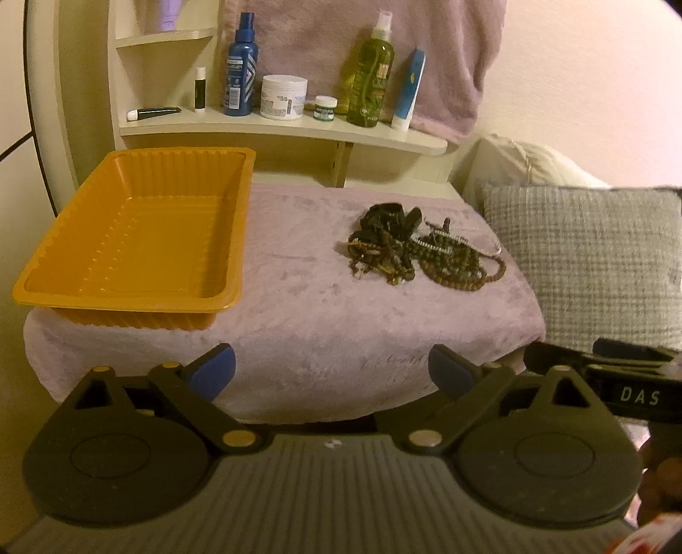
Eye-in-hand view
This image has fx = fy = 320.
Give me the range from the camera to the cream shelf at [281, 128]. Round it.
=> ~0.38 meters
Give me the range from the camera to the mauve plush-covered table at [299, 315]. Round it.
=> ~0.29 meters
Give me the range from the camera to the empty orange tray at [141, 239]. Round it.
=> ~0.32 meters
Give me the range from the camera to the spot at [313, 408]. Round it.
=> ~0.33 meters
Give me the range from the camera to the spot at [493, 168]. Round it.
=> ~0.51 meters
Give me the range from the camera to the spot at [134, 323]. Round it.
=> ~0.23 meters
